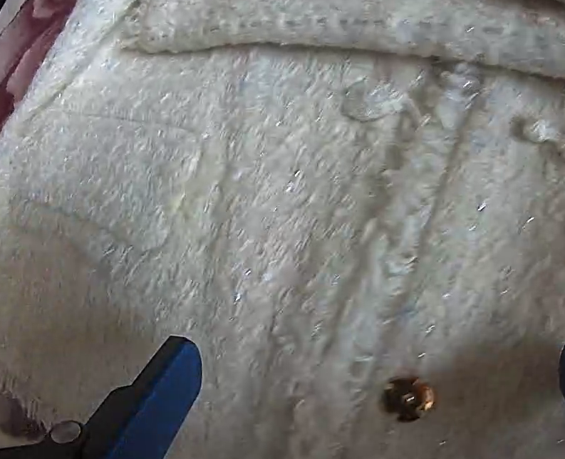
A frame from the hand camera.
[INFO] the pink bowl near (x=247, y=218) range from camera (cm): Pink bowl not found
[INFO] can see the cream coat: Y
